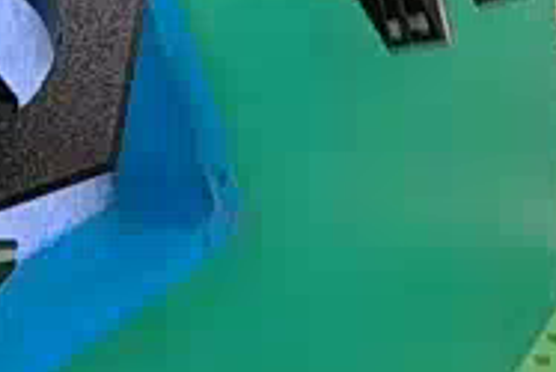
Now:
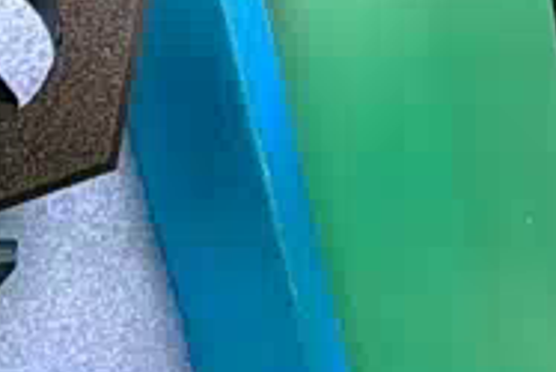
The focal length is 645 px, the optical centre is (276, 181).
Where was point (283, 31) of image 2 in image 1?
out of view
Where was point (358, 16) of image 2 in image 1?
out of view
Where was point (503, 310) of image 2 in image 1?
[361, 129]
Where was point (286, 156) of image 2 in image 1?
out of view
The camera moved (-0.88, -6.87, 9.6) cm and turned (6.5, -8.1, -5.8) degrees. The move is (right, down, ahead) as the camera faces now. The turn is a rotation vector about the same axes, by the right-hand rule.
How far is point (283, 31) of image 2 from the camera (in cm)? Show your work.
Match in image 1: out of view, so can't triangulate
Depth by eye ≈ 36.1 cm
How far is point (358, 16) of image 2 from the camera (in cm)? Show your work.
Match in image 1: out of view, so can't triangulate
Depth by eye ≈ 39.4 cm
